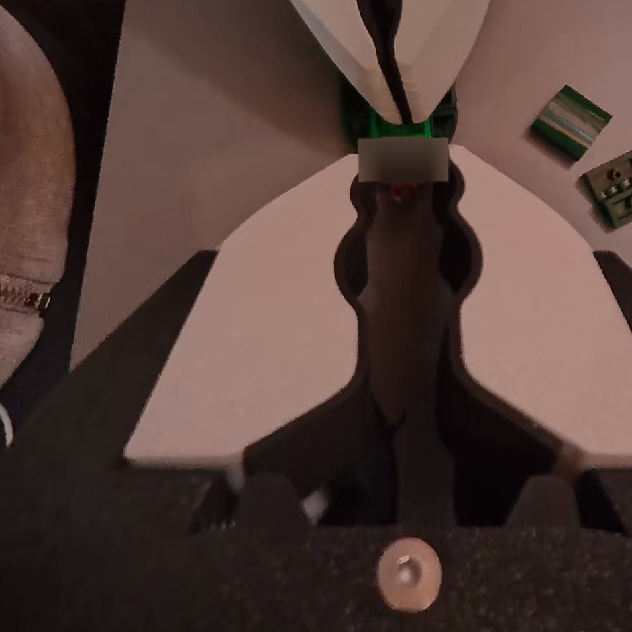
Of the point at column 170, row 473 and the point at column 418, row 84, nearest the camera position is the point at column 170, row 473.
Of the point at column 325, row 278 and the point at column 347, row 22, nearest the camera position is the point at column 325, row 278.
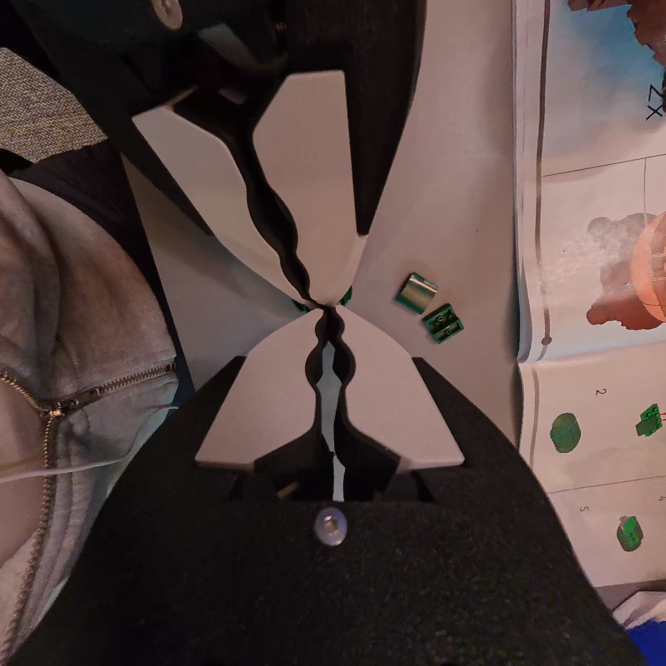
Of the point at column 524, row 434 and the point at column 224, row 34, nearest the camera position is the point at column 224, row 34.
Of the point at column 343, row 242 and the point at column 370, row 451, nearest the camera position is the point at column 370, row 451.
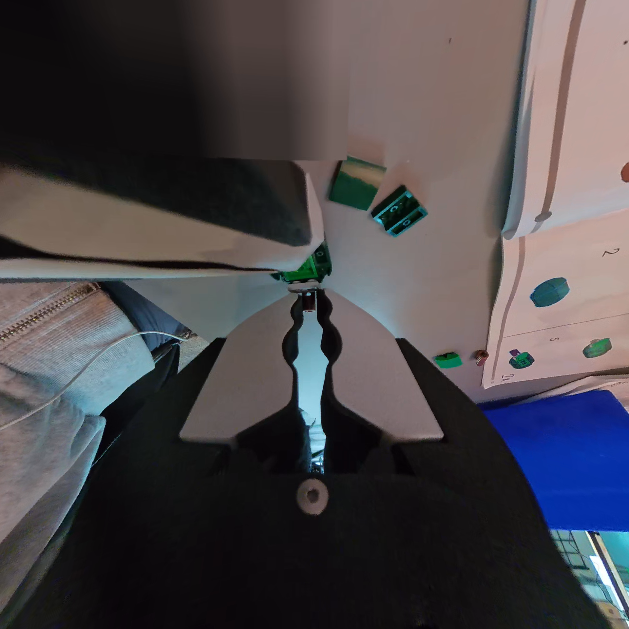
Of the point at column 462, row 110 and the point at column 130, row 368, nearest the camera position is the point at column 462, row 110.
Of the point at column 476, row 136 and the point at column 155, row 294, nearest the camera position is the point at column 476, row 136.
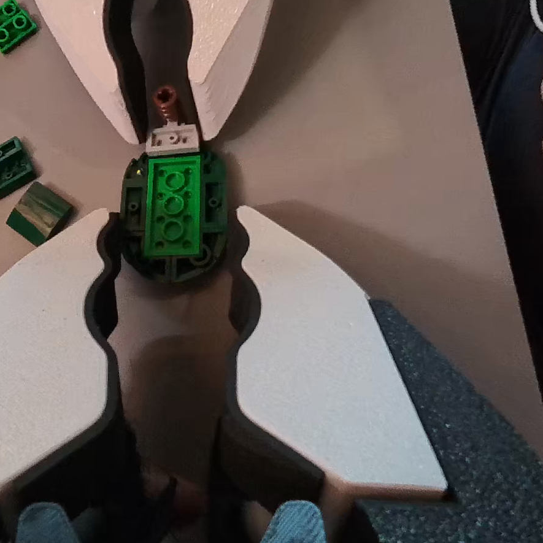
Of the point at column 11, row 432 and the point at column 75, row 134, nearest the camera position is the point at column 11, row 432.
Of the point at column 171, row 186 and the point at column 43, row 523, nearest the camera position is the point at column 43, row 523.
